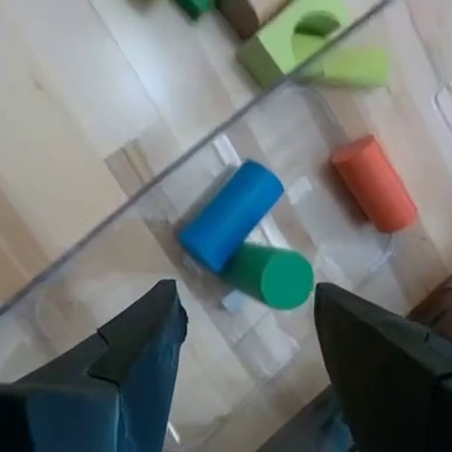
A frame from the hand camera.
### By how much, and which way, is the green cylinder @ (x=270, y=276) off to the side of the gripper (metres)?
It's 0.015 m to the right.

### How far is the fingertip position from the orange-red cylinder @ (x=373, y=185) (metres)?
My estimate: 0.179 m.

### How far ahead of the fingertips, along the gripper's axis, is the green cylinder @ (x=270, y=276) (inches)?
3.1 in along the approach axis.

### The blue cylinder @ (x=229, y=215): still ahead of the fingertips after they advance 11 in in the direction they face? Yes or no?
No

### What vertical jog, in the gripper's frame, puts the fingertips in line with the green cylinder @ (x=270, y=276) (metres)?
You'd move 0.036 m down.

